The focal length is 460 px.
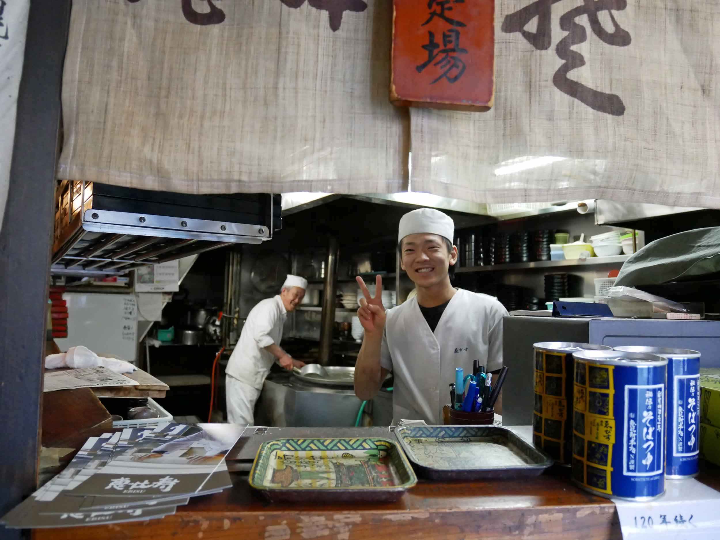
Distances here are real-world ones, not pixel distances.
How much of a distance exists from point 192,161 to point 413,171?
510mm

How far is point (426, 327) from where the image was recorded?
259 centimetres

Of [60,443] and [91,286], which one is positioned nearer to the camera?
[60,443]

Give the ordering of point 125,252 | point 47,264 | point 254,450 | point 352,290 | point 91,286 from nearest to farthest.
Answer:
point 47,264, point 254,450, point 125,252, point 91,286, point 352,290

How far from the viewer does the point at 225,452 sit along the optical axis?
107 centimetres

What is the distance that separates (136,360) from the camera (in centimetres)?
527

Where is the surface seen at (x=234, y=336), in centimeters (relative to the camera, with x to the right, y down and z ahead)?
(-189, 101, 694)

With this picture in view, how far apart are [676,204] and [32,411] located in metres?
1.57

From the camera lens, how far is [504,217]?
481cm

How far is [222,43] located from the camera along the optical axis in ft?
3.57

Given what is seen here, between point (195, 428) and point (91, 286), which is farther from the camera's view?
point (91, 286)

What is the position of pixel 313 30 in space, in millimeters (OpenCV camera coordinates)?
(-112, -578, 1109)

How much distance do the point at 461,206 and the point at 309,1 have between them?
3.60 metres

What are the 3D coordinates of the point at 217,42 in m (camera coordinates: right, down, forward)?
(-0.34, -0.54, 1.09)

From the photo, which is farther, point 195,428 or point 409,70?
point 195,428

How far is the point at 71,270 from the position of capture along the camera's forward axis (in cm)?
348

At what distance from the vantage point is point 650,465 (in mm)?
858

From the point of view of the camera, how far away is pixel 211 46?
1086 mm

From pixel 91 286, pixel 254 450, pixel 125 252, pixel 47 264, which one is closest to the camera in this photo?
pixel 47 264

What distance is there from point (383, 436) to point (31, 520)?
2.52ft

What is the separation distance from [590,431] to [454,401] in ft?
2.32

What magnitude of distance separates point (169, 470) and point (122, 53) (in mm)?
919

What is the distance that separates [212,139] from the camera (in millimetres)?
1056
